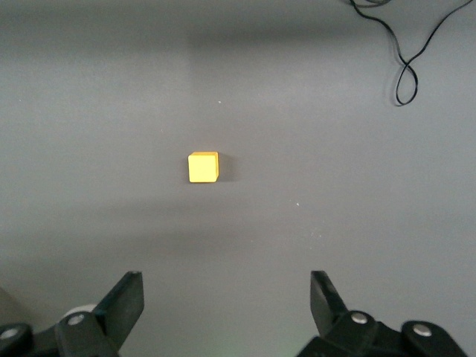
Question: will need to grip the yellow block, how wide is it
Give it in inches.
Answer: about 2.0 inches

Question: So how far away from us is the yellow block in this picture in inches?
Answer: about 20.3 inches

